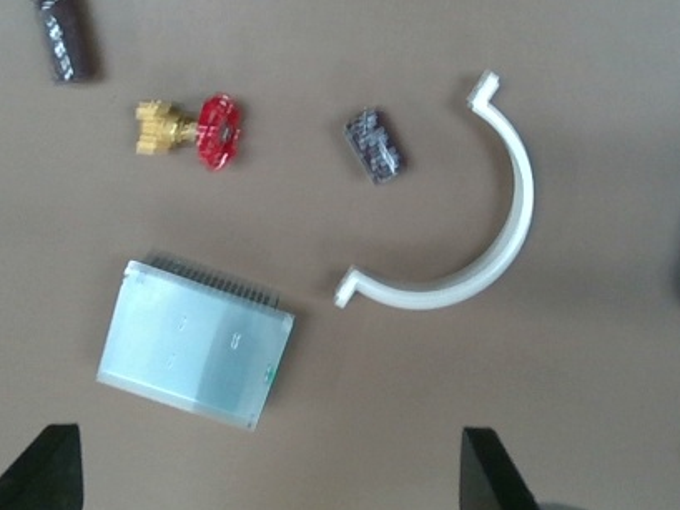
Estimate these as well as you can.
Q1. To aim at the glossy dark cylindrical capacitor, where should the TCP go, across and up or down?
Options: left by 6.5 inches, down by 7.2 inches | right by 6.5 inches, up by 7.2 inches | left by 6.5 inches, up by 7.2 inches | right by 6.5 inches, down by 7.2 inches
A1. left by 6.5 inches, up by 7.2 inches

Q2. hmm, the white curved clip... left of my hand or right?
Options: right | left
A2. right

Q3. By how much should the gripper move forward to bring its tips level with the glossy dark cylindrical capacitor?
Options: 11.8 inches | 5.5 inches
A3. 11.8 inches

